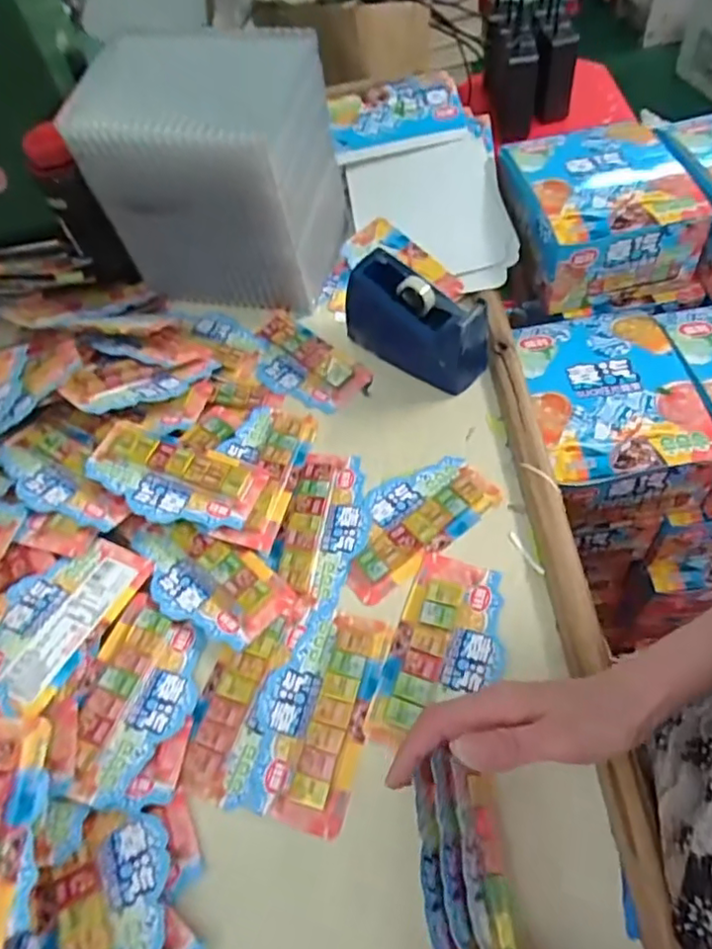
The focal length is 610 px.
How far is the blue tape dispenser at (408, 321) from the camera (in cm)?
57.5
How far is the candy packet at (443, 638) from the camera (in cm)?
44.8
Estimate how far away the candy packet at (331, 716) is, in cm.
43.7
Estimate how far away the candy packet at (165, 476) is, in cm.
52.0
